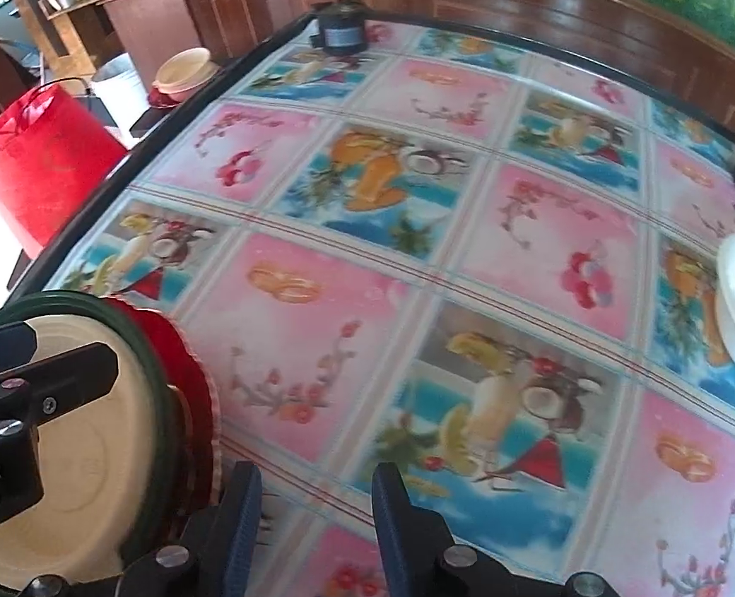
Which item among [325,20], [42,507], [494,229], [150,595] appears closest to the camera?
[150,595]

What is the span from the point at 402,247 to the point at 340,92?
8.58 inches

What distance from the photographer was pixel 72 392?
10.2 cm

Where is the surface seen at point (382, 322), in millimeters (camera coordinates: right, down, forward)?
(9, 14, 263)

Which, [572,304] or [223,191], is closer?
[572,304]

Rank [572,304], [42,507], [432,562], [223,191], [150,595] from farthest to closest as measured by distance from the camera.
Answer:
[223,191] > [572,304] > [42,507] > [432,562] > [150,595]

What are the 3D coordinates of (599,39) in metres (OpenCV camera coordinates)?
(0.616, -0.689, 0.870)

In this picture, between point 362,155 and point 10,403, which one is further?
point 362,155

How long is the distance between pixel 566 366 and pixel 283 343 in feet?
0.566

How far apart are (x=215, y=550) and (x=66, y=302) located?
187mm

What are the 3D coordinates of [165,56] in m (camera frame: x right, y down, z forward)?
(-0.685, -0.910, 1.285)

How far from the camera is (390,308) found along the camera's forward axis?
26.7cm

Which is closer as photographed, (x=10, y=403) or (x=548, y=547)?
(x=10, y=403)

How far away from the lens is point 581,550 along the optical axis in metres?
0.184

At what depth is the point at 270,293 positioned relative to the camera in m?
0.280

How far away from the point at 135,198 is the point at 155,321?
19.3 cm

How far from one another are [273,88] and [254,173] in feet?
0.485

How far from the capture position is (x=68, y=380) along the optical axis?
0.103m

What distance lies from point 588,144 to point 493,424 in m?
0.288

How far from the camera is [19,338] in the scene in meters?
0.131

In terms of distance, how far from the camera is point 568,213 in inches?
12.10

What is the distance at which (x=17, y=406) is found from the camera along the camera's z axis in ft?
0.253

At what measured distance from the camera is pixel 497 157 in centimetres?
34.2
